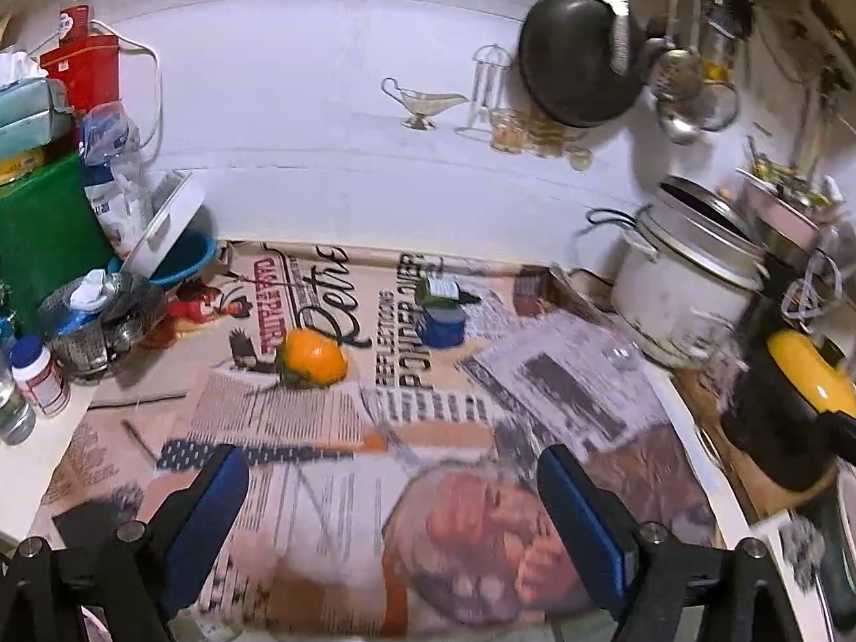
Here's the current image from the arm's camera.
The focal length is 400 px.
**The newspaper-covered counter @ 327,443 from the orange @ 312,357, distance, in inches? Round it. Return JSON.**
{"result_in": 4}

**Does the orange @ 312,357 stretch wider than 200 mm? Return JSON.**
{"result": false}

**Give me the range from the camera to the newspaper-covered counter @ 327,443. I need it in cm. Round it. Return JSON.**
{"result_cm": 39}

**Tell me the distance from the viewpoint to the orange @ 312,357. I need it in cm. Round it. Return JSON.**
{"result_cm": 43}

